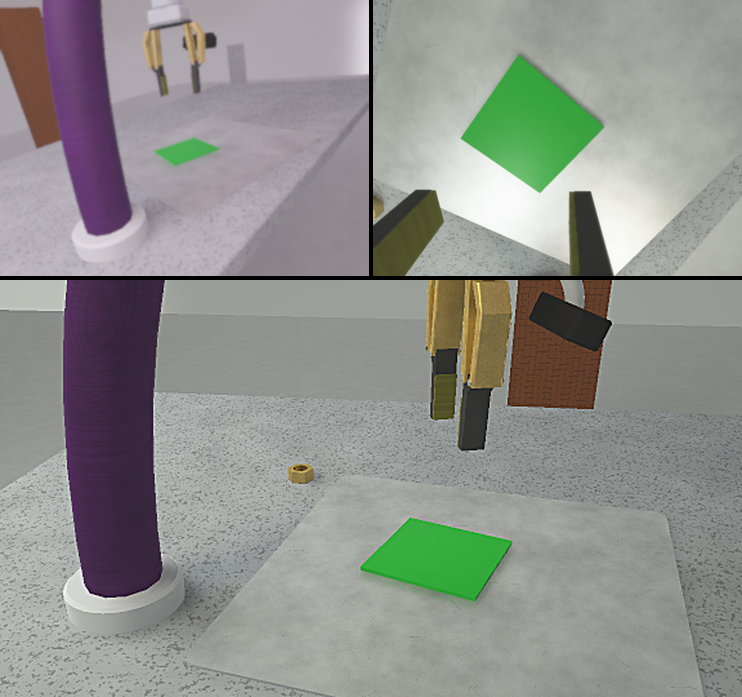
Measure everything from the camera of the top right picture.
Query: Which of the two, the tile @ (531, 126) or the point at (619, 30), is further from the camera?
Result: The tile @ (531, 126).
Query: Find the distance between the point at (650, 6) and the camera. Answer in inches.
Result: 7 in.
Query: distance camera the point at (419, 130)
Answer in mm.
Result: 218 mm.
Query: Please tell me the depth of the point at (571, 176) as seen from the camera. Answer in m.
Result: 0.23 m.
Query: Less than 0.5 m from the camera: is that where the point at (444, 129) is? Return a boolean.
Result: True
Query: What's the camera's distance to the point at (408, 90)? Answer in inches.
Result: 8 in.
